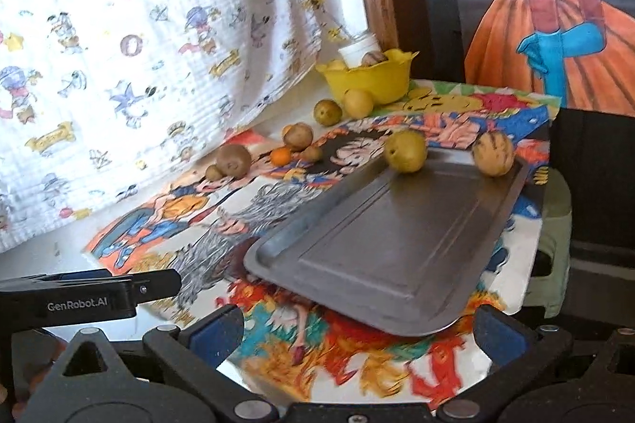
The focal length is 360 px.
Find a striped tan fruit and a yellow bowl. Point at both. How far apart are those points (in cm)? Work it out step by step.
Striped tan fruit: pixel (493, 154), depth ≈ 36.9 cm
Yellow bowl: pixel (369, 82), depth ≈ 64.7 cm
Difference in the image plane ≈ 23.2 cm
Depth difference = 64.7 − 36.9 = 27.8 cm
Total distance = √(difference in the image plane² + depth difference²) = √(23.2² + 27.8²) = 36.2 cm
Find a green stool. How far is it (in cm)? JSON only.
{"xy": [552, 246], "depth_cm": 81.5}
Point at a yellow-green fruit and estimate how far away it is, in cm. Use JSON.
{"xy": [405, 151], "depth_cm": 41.2}
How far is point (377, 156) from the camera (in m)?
0.466
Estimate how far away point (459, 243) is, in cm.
30.8
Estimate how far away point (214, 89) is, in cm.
50.8
